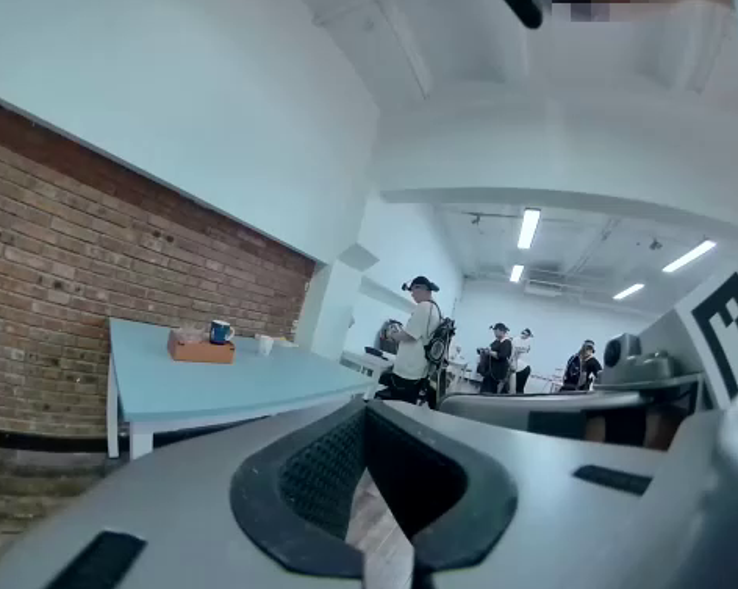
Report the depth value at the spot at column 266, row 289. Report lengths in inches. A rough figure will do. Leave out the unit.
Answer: 59
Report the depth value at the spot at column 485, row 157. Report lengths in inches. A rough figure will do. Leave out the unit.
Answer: 56
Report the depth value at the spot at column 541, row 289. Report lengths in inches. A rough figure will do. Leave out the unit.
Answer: 189
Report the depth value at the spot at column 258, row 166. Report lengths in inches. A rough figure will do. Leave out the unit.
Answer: 44
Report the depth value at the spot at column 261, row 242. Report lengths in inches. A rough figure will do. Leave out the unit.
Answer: 55
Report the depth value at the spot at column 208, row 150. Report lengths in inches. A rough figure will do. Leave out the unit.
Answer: 35
